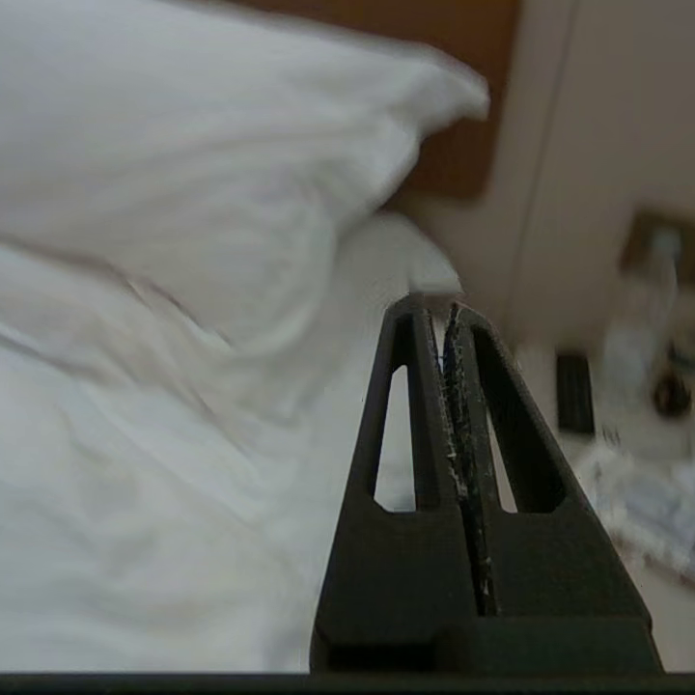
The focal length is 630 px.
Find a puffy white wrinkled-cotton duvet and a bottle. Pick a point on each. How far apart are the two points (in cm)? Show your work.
Puffy white wrinkled-cotton duvet: pixel (40, 524), depth ≈ 41.9 cm
Bottle: pixel (636, 331), depth ≈ 76.5 cm
Difference across the image ≈ 55.2 cm
Depth difference = 76.5 - 41.9 = 34.6 cm
Distance = √(difference across the image² + depth difference²) = √(55.2² + 34.6²) = 65.1 cm
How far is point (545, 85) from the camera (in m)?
0.69
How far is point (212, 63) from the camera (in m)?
0.67
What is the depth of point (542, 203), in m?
0.77
